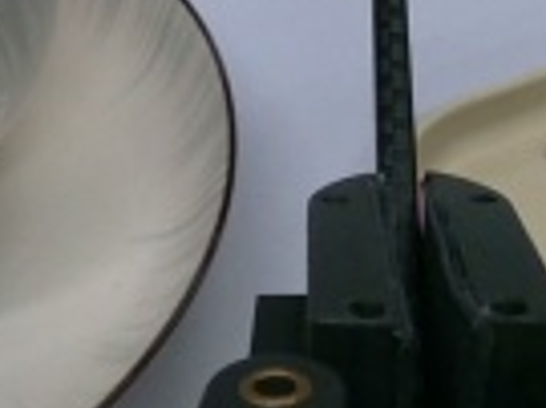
Camera-to-surface at (x=289, y=377) range? Use millimeters. -> 67 mm
Need depth of the surface at (x=159, y=179) from the camera. Use millimeters. -> 207 mm
How far does the surface at (x=95, y=167) sit from the surface at (x=115, y=199)? Use millimeters. -> 12 mm
What's the z-distance of the surface at (x=333, y=163) from the camera? Use millimeters. -> 222 mm
Of the surface at (x=212, y=22) and the surface at (x=115, y=199), which one is farther from the camera? -> The surface at (x=212, y=22)
